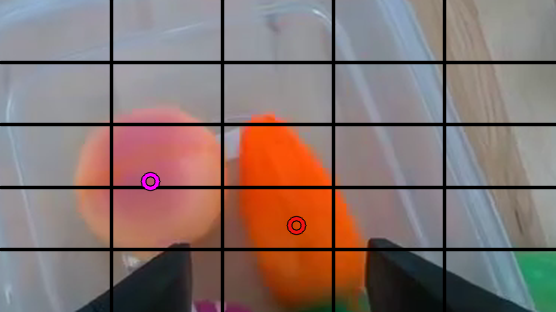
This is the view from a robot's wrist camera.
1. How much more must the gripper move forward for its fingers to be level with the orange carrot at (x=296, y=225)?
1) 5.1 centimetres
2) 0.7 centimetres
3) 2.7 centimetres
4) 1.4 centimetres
1) 5.1 centimetres
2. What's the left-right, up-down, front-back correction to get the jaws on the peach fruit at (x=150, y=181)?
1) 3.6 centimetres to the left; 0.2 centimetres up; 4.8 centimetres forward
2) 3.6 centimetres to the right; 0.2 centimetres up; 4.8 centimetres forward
1) 3.6 centimetres to the left; 0.2 centimetres up; 4.8 centimetres forward
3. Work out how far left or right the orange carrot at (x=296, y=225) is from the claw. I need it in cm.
1.1 centimetres to the right.
